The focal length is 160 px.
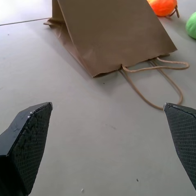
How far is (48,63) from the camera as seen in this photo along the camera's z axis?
0.791ft

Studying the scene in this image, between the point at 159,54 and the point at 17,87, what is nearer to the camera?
the point at 17,87

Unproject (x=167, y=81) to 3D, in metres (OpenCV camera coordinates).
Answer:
(0.118, -0.029, 0.278)

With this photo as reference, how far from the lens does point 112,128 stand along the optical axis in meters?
0.197

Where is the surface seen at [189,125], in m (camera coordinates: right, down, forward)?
(0.043, 0.013, 0.078)

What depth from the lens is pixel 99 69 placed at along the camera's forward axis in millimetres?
241

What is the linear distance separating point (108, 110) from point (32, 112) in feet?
0.475

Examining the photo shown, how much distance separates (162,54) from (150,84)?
0.098 metres

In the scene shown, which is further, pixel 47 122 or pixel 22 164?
pixel 47 122

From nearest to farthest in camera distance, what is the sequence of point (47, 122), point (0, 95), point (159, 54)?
point (47, 122)
point (0, 95)
point (159, 54)

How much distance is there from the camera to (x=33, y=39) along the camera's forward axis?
0.266 m

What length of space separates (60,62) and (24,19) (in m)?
0.129

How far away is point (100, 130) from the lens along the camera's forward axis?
0.192 metres

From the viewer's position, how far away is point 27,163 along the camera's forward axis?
6.6 centimetres

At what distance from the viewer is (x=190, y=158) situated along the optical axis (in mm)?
76

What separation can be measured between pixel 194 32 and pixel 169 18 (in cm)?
9.1

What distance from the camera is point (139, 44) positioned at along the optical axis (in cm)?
29.0
